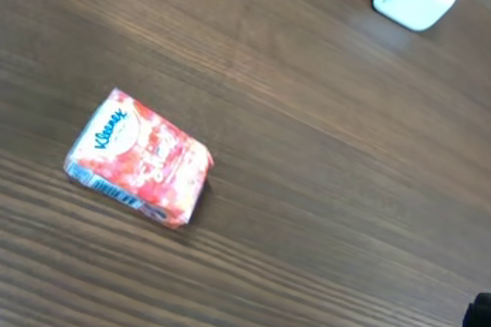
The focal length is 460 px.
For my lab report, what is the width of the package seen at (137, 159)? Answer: I'd put it at 2.8 inches.
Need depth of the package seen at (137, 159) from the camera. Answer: Maybe 9.8 inches.
